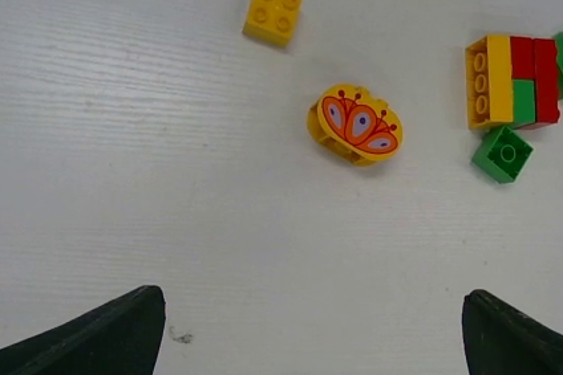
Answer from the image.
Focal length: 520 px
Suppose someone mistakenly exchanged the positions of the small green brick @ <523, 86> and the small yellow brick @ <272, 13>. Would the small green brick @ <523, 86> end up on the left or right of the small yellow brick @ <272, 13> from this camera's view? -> left
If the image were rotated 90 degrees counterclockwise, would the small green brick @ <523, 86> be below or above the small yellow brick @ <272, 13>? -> above
